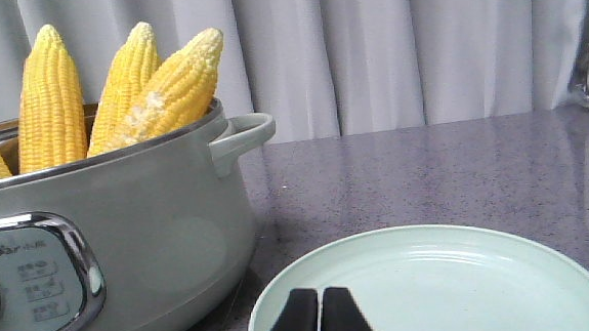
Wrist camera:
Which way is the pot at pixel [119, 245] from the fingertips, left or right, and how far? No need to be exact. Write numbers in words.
one hundred seven millimetres left
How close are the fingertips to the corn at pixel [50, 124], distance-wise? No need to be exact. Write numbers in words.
three hundred sixty-two millimetres
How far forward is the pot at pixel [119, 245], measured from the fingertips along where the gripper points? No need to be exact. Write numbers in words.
one hundred forty-eight millimetres
